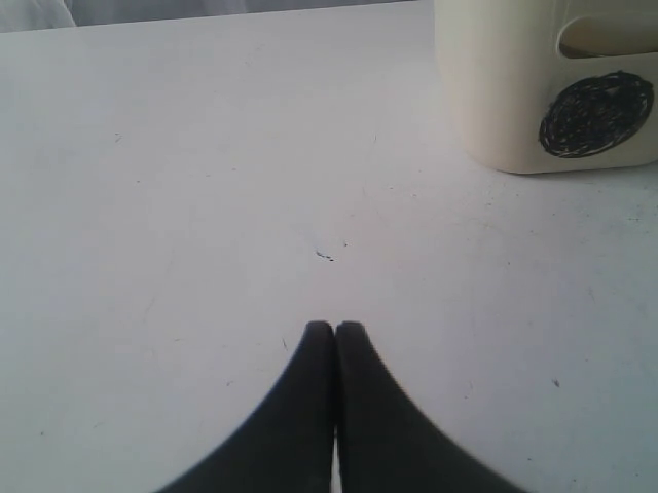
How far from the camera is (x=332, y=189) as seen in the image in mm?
387

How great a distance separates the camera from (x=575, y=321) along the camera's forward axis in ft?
0.925

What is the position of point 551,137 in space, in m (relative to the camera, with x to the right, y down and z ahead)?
(0.150, -0.058, 0.342)

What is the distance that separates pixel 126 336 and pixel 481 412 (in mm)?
202

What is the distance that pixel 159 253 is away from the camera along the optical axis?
1.154 ft

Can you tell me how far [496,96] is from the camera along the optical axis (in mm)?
335

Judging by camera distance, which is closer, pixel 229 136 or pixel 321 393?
pixel 321 393

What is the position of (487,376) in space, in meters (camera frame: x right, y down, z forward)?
(0.082, 0.079, 0.261)

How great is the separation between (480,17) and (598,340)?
199 mm

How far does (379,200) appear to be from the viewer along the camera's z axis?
1.221 feet

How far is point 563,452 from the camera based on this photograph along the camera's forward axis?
0.755 feet

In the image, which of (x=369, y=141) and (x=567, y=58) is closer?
(x=567, y=58)

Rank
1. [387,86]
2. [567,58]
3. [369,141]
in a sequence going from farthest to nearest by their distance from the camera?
[387,86] > [369,141] > [567,58]

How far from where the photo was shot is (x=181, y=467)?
0.240 meters

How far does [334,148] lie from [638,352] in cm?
26.0

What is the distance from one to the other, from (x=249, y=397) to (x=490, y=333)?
0.443 feet

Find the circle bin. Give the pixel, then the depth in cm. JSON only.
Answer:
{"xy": [494, 92], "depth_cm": 33.4}

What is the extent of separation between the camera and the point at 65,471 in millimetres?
243
